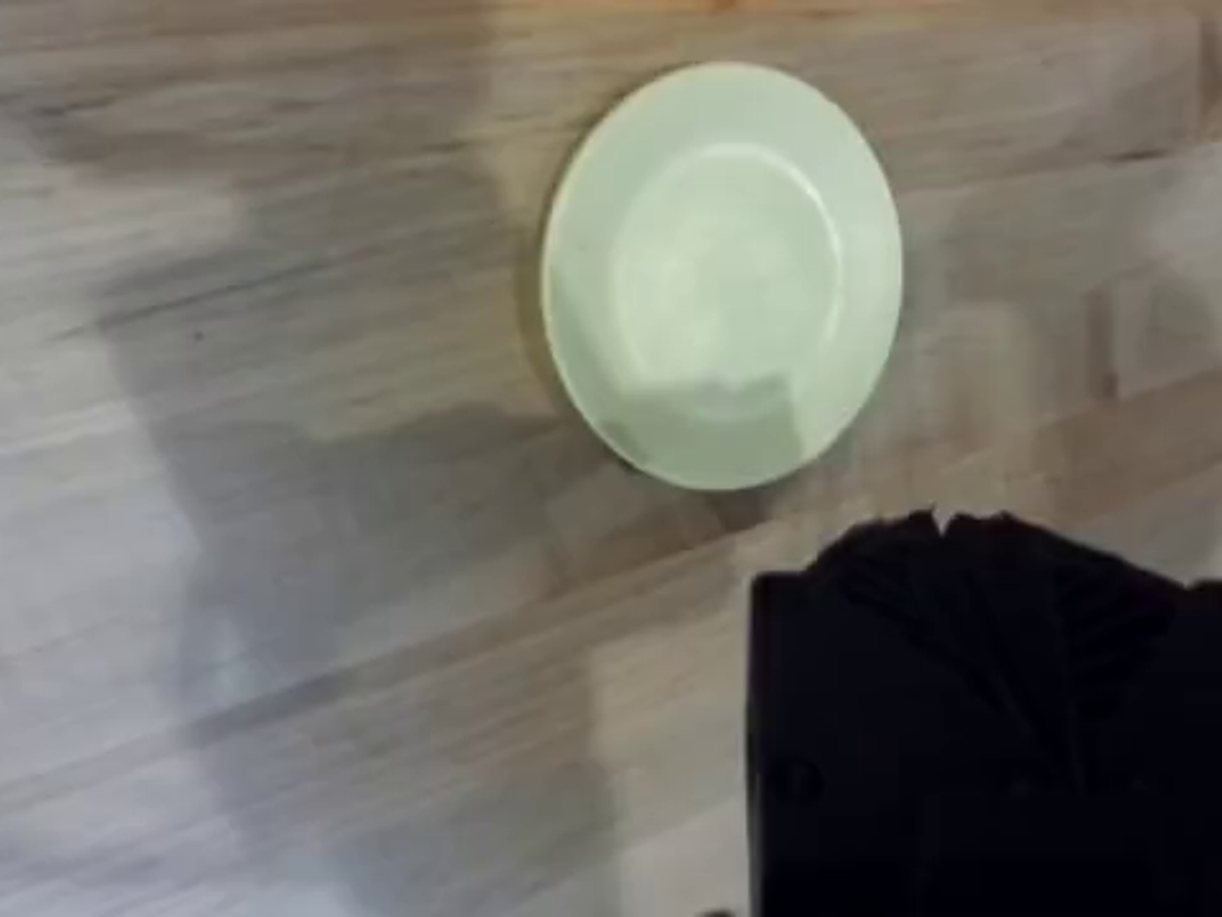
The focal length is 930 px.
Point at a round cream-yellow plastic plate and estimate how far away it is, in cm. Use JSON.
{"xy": [721, 240], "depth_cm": 25.7}
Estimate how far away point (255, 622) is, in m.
0.221
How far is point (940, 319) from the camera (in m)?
0.308
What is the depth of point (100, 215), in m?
0.187
